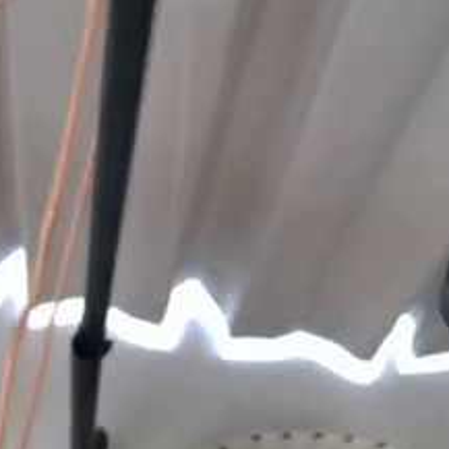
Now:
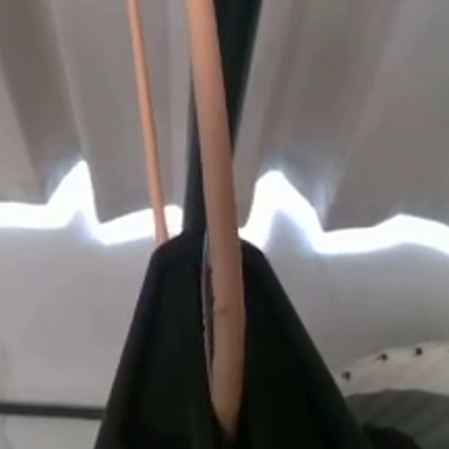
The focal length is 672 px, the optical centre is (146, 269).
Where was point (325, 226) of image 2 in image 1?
[233, 333]
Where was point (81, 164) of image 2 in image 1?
[19, 251]
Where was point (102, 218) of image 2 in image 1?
[31, 303]
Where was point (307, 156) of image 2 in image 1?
[220, 269]
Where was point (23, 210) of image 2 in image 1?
out of view
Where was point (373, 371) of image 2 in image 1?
out of view
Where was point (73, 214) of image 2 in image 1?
[5, 296]
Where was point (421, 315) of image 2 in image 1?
[309, 426]
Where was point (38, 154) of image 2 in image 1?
out of view
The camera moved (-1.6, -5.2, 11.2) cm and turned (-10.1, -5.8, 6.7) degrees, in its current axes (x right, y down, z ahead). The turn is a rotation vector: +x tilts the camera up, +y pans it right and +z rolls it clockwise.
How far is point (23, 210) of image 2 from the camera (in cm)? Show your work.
Match in image 1: out of view, so can't triangulate
Depth by eye ≈ 123.6 cm
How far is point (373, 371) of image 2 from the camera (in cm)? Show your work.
Match in image 1: out of view, so can't triangulate
Depth by eye ≈ 69.2 cm
